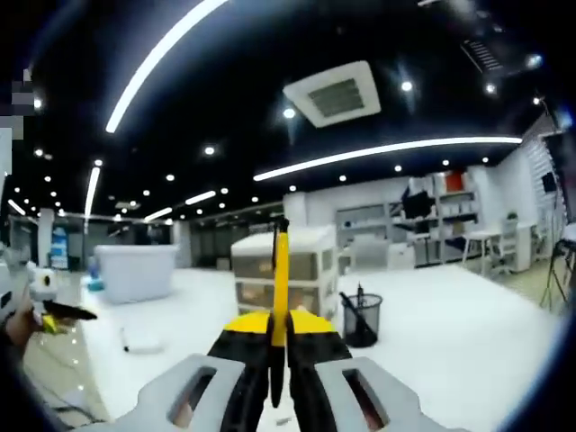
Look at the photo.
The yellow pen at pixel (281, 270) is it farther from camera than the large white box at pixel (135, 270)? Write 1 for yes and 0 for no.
0
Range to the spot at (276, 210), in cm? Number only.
586.6
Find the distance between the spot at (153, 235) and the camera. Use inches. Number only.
221.9
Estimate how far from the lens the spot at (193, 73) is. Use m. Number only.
1.426
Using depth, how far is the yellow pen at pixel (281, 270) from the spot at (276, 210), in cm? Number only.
576.2
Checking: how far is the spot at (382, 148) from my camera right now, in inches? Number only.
121.1
